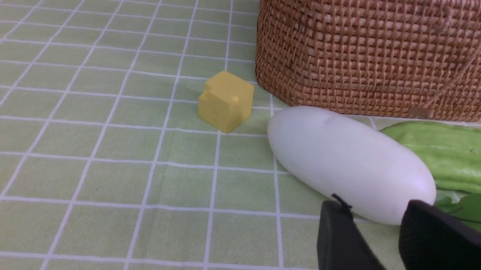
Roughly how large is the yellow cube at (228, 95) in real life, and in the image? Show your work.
Actual span: about 4.6 cm
Edges: (213, 126), (238, 77)
Apparent span = sqrt((238 - 213)^2 + (126 - 77)^2) = 55 px
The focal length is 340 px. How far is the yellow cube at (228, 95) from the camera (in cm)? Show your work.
Distance from the camera = focal length * actual span / apparent span = 340 * 4.6 / 55 = 28.4 cm
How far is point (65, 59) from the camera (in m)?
0.345
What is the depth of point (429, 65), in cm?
27.9
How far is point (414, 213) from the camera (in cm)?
10.9
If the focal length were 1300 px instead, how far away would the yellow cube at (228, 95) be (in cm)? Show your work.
Distance from the camera = focal length * actual span / apparent span = 1300 * 4.6 / 55 = 108.7 cm
